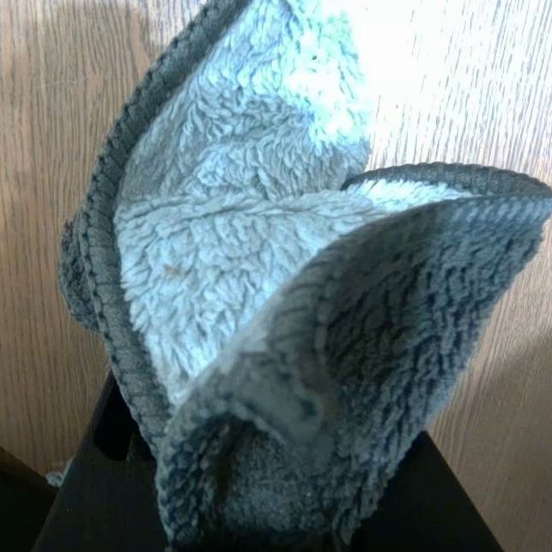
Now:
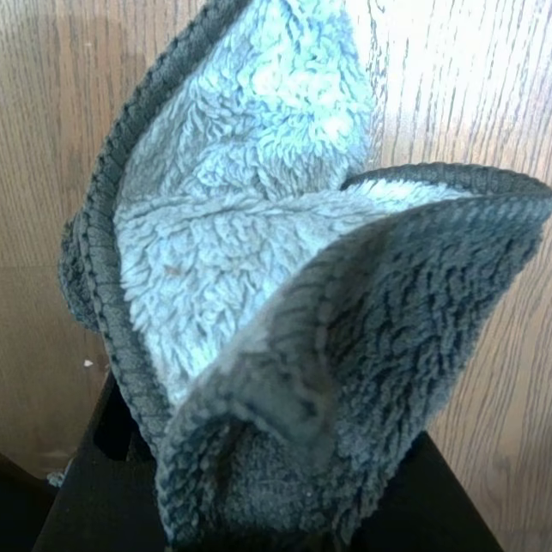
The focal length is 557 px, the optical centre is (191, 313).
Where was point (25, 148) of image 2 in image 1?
out of view
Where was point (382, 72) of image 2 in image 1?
hidden
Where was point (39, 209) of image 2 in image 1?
out of view
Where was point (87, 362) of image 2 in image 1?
out of view
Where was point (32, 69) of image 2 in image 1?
out of view
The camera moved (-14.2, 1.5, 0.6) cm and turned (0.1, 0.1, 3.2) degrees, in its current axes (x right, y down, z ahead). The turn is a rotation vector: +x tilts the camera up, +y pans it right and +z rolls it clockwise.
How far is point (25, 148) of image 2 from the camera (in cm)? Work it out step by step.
In image 1: out of view, so can't triangulate
Depth by eye ~ 45.8 cm
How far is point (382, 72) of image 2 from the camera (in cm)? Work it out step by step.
In image 1: hidden, so can't triangulate
Depth by eye ~ 40.9 cm
